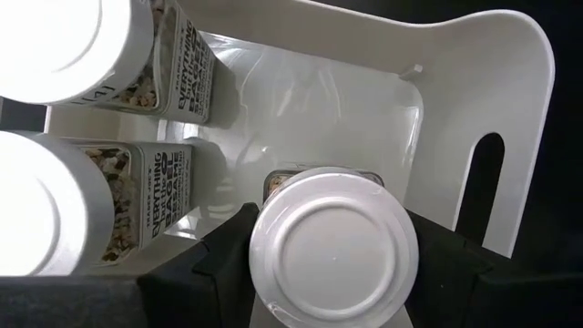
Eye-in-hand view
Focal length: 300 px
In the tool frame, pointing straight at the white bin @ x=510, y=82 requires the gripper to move up.
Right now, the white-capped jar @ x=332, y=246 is 1.4 in from the gripper tips.
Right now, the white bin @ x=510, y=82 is 3.7 in from the gripper tips.
